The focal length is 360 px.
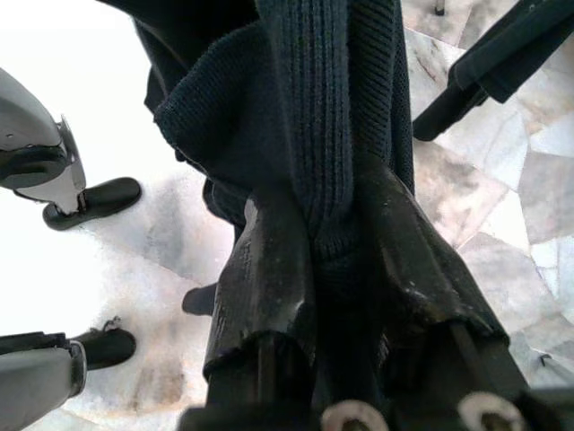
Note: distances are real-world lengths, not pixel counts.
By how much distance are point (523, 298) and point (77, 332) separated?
1.038 metres

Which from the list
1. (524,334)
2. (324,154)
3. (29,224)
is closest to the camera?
(324,154)

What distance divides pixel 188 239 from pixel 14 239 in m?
0.321

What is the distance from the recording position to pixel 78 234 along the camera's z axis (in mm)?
718

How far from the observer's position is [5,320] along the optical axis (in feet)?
2.153

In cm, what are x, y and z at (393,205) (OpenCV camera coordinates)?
(1.9, -0.1, 6.7)

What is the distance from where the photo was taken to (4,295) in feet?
2.182

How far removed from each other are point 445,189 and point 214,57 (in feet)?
3.154

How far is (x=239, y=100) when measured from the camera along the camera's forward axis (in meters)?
0.099

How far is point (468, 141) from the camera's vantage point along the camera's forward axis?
1.001 metres

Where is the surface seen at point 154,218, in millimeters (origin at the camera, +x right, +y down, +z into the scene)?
(-278, 12, 756)

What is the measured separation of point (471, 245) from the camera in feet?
3.073

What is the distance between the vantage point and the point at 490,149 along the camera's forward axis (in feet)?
3.322

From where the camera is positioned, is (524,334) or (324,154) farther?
(524,334)

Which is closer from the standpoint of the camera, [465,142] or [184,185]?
[184,185]

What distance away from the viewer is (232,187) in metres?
0.117

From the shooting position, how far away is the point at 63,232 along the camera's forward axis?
71.3 centimetres

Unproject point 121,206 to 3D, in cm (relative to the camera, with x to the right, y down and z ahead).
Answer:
(-33.8, -1.4, 73.5)

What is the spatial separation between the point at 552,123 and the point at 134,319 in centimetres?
124.7

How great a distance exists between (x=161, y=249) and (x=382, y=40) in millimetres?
735

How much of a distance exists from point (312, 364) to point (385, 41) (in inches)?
2.57

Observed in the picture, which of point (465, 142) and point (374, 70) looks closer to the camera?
point (374, 70)

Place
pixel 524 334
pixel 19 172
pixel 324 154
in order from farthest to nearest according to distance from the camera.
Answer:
pixel 524 334 > pixel 19 172 > pixel 324 154
